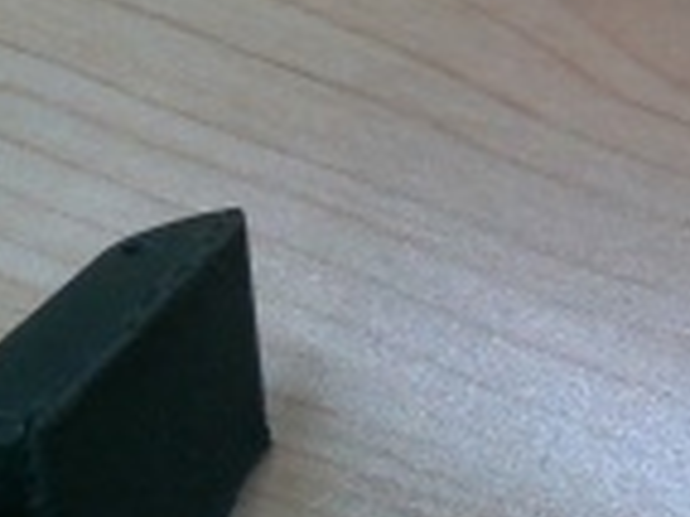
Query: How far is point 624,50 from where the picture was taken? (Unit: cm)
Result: 11.9
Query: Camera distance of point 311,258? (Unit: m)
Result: 0.115
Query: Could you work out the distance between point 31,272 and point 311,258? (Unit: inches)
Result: 1.2
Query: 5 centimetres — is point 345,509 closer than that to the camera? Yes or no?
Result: No.
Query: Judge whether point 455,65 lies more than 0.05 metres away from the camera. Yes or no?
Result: Yes.
